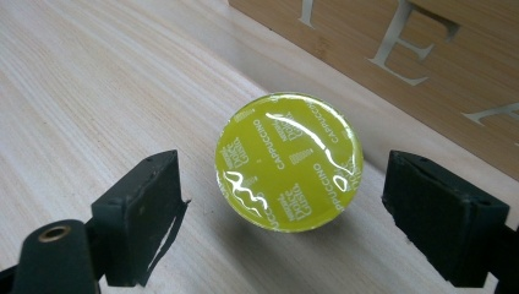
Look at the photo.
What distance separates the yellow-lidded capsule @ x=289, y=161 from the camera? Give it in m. about 0.093 m
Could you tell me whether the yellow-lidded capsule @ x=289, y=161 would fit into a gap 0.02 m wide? no
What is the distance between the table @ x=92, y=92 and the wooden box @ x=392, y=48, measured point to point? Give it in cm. about 16.6 cm
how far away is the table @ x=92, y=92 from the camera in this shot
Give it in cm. about 16.1 cm
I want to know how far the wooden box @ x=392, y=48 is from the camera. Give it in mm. about 116 mm
